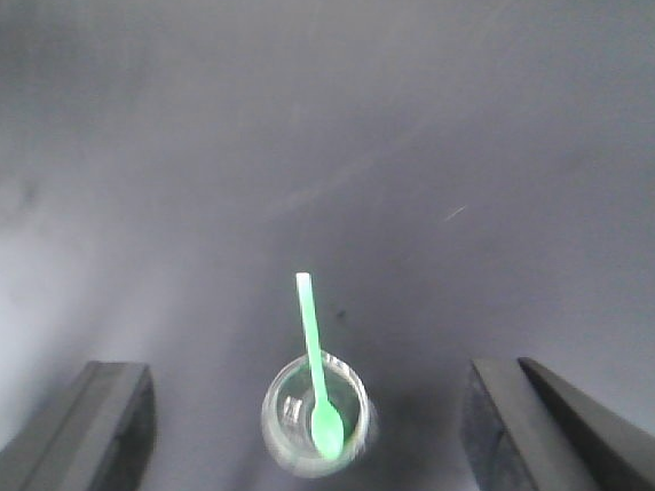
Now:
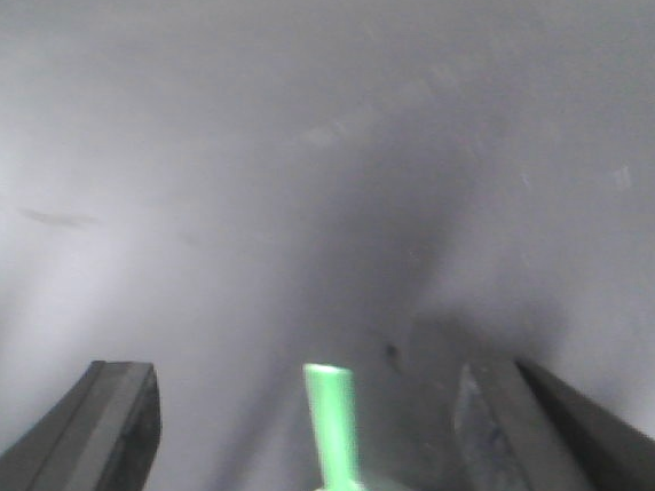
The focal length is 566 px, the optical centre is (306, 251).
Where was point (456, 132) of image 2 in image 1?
[363, 183]
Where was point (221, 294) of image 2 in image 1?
[229, 286]
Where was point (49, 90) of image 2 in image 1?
[113, 173]
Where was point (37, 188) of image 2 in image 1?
[107, 232]
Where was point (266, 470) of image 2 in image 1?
[260, 383]
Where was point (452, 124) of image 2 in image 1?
[361, 179]
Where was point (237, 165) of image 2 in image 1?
[236, 210]
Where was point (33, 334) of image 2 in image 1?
[109, 321]
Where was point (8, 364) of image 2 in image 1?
[92, 341]
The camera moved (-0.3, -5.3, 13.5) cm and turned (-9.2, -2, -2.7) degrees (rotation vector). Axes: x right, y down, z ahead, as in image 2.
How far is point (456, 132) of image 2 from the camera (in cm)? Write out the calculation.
Same point in image 1: (363, 183)
Lens distortion: small
Corrected for the turn = (363, 183) rotated by (9.2, 2, 2.7) degrees = (391, 91)
Disparity in x = 391 - 456 = -65 px
Pixels from centre = 391 - 306 = 85 px
Depth = (focal length * move right - pixels from centre * move ahead) / disparity = (566 * (-0.3) - 85 * 13.5) / (-65) = (-169.8 - 1147.5) / (-65) = -1317.3 / (-65) = 20.3 cm
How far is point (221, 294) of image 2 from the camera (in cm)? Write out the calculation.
Same point in image 1: (229, 286)
Lens distortion: small
Corrected for the turn = (229, 286) rotated by (9.2, 2, 2.7) degrees = (249, 192)
Disparity in y = 192 - 294 = -102 px
Pixels from centre = 192 - 251 = -59 px
Depth = (focal length * move down - pixels from centre * move ahead) / disparity = (566 * (-5.3) - (-59) * 13.5) / (-102) = (-2999.8 - (-796.5)) / (-102) = -2203.3 / (-102) = 21.6 cm
